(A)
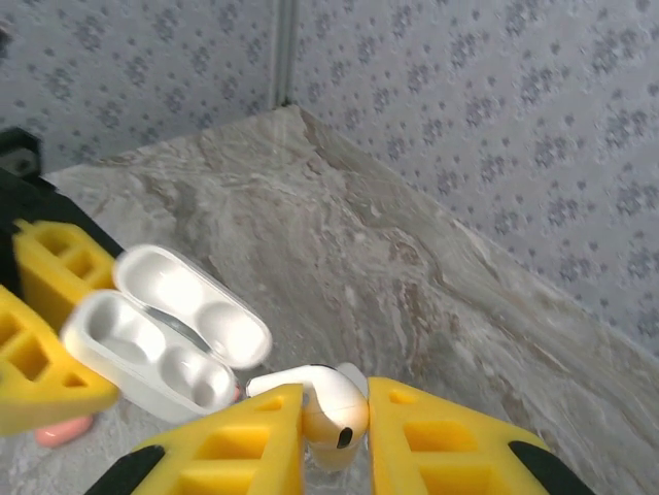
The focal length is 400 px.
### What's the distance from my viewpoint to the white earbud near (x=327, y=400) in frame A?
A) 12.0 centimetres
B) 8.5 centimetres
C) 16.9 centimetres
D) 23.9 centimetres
B

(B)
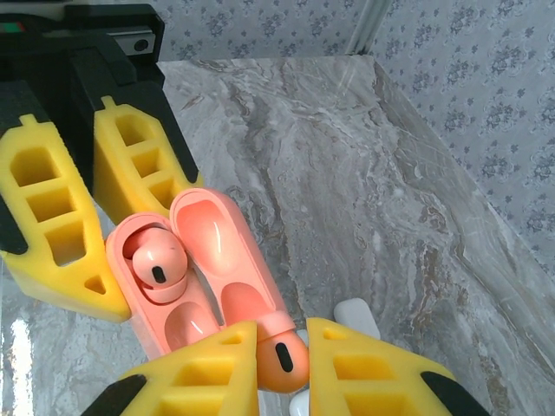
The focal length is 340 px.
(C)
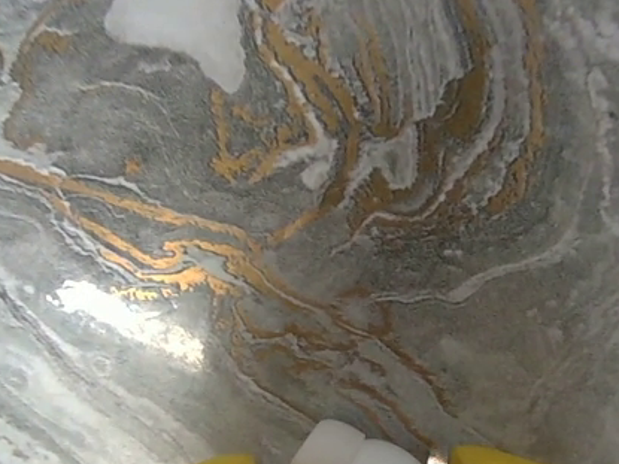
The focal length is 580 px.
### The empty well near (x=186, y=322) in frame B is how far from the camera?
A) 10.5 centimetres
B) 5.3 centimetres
A

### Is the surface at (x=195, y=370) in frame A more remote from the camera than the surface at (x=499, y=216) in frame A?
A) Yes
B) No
B

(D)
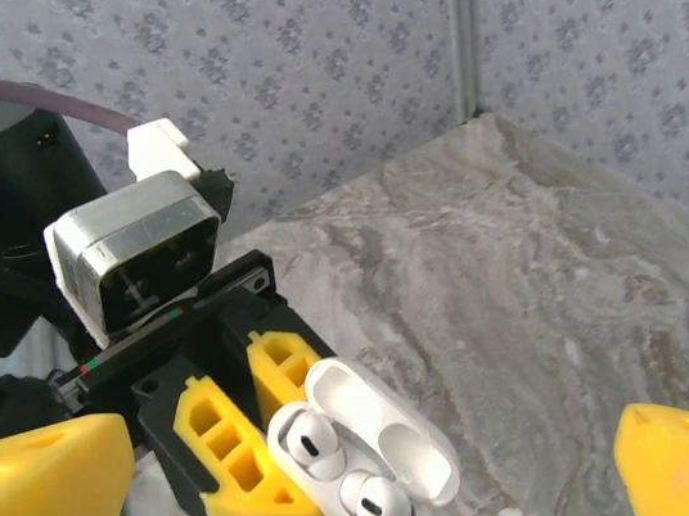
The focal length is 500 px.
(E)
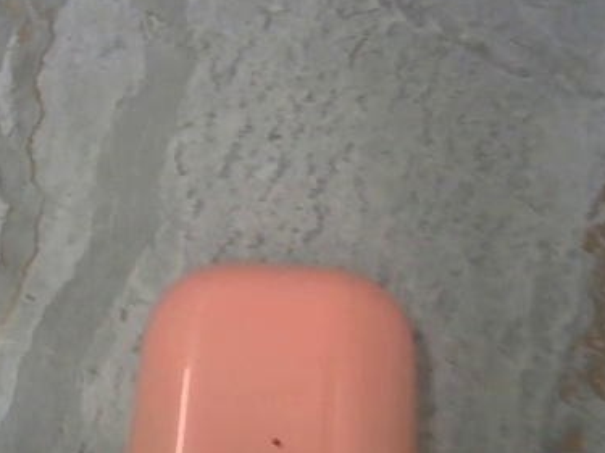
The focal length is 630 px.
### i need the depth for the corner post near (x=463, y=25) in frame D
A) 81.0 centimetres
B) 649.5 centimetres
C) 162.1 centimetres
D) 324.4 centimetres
A

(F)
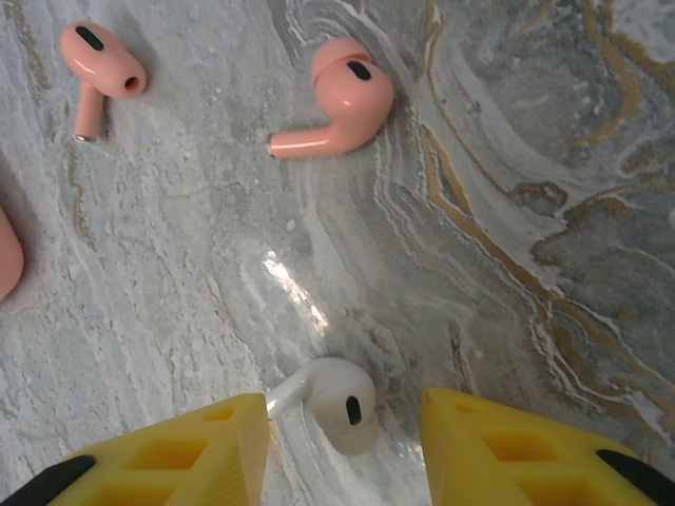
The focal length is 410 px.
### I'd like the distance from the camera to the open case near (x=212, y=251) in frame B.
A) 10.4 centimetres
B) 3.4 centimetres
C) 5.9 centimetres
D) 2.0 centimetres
A

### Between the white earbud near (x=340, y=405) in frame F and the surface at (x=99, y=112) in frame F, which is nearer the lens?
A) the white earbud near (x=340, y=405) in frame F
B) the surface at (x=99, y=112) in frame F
A

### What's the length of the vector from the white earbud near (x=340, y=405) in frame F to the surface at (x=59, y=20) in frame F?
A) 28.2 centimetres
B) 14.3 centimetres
B

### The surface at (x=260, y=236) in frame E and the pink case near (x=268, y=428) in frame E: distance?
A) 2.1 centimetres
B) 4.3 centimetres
B

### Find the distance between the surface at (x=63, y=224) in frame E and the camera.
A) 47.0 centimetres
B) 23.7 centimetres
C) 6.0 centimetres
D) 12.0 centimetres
D

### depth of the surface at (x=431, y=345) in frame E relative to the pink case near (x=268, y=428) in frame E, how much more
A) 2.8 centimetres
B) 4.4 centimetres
A

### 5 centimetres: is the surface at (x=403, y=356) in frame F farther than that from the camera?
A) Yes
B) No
A

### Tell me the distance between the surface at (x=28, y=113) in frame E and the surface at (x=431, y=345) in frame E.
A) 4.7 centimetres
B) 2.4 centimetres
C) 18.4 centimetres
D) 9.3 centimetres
D

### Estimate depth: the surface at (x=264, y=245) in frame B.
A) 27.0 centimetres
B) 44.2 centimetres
B

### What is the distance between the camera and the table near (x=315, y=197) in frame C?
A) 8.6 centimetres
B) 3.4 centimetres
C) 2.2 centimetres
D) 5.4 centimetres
A

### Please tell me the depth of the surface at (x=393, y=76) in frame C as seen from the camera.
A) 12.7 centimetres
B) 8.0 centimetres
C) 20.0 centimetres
B

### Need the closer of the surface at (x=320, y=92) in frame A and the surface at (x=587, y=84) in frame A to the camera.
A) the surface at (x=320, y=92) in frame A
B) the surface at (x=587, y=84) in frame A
B

